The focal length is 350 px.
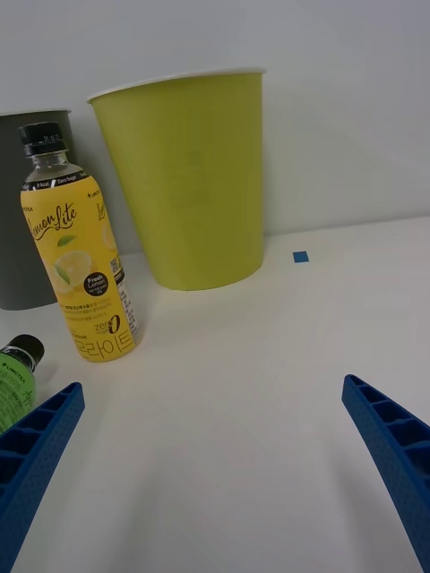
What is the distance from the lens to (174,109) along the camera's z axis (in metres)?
0.330

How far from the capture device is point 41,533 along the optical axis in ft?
0.644

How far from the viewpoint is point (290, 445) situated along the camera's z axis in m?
0.222

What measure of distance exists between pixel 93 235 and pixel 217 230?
0.157 meters

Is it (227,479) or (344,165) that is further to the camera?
(344,165)

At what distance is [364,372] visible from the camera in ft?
0.882

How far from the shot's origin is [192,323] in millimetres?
373

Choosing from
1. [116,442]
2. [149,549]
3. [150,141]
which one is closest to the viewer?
[149,549]

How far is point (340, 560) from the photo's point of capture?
16.3 centimetres

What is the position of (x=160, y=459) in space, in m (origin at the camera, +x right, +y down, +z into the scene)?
(-0.034, 0.112, 0.227)

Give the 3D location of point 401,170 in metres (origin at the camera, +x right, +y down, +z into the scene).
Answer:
(0.282, -0.176, 0.523)

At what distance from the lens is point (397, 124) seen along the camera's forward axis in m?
0.494

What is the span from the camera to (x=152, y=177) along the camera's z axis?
0.372 m

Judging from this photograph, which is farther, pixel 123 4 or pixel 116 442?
pixel 123 4

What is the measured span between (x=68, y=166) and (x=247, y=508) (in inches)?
10.57

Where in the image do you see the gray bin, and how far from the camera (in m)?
[27, 260], 0.430 m

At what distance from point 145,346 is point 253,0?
1.463 feet

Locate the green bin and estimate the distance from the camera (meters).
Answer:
(193, 179), 0.368 meters

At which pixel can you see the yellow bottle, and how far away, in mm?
[79,259], 285 mm

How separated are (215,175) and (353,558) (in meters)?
0.328
